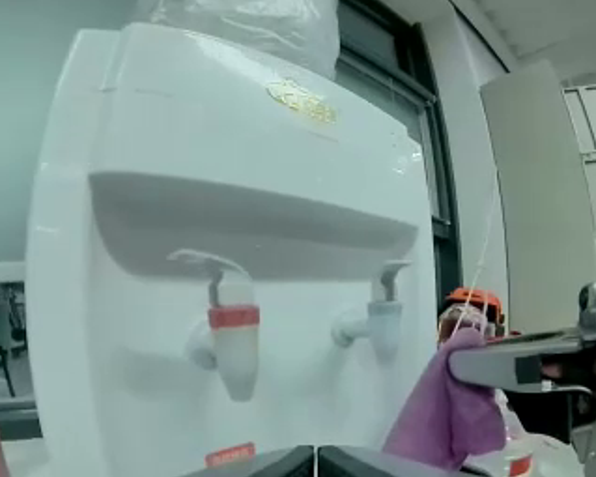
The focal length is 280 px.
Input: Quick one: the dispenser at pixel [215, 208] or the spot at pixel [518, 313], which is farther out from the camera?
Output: the spot at pixel [518, 313]
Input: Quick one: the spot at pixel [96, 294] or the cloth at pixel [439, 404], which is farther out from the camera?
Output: the cloth at pixel [439, 404]
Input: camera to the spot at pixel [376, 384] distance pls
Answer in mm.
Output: roughly 223 millimetres
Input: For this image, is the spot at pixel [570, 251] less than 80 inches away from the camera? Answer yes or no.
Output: yes
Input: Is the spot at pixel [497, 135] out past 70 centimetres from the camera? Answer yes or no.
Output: yes
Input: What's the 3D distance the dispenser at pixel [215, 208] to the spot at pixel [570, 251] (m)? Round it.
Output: roughly 1.43 metres
